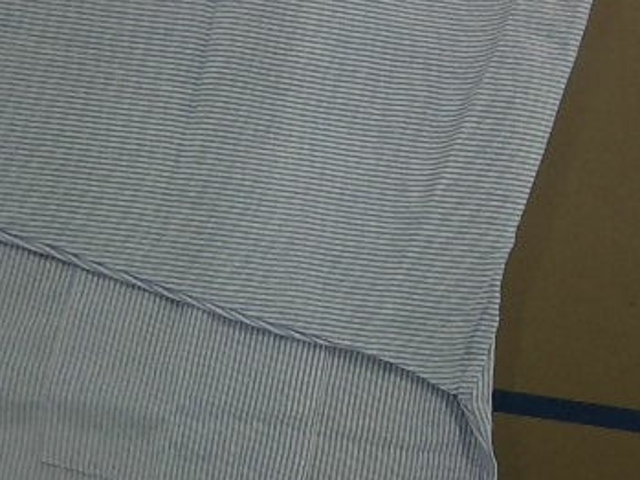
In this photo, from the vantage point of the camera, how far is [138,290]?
0.366 m

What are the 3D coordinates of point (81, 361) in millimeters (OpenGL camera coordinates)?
(-102, -52, -361)

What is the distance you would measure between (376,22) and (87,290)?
17.8 cm

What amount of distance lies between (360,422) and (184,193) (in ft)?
0.414

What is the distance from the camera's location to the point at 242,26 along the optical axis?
14.99 inches

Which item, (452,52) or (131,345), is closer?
(131,345)

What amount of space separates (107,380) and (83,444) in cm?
2.8

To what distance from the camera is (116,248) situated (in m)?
0.366

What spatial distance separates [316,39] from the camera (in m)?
0.384

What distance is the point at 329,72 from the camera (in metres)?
0.384

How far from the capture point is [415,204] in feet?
1.248

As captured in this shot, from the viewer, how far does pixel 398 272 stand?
1.233ft

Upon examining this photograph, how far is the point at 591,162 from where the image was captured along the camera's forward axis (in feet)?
1.315

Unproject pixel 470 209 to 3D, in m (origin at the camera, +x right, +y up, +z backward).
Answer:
(0.067, 0.014, -0.380)

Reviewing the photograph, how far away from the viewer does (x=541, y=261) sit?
0.394 metres

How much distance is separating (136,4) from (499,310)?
0.707ft

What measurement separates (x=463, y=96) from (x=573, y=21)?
63 mm

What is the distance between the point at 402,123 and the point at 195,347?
0.448ft

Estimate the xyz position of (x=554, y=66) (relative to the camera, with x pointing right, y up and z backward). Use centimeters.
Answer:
(10.8, 8.0, -39.0)

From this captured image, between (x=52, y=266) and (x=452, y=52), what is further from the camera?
(x=452, y=52)
